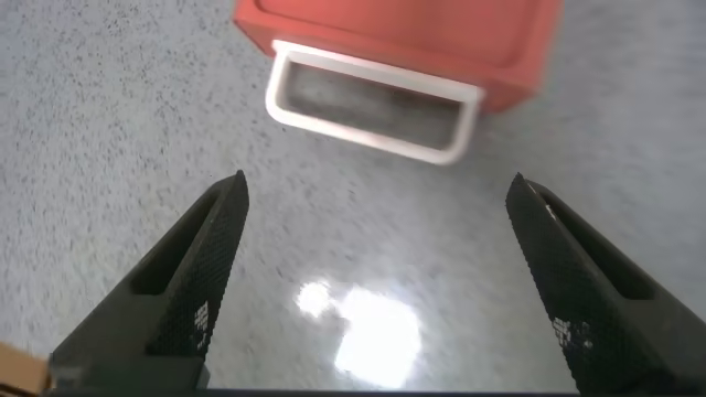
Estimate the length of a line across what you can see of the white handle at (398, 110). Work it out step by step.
Real span ≈ 14.8 cm
Opposite edges: (270, 78), (471, 129)
Apparent span = √((471 - 270)² + (129 - 78)²) = 207 px
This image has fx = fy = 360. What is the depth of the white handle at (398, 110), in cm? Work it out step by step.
Depth = focal length × real span / apparent span = 360 × 14.8 / 207 = 25.7 cm
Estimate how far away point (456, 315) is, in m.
0.294
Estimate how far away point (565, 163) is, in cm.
27.8
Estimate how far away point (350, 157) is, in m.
0.301
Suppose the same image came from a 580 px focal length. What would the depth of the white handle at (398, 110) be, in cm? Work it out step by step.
Depth = focal length × real span / apparent span = 580 × 14.8 / 207 = 41.5 cm
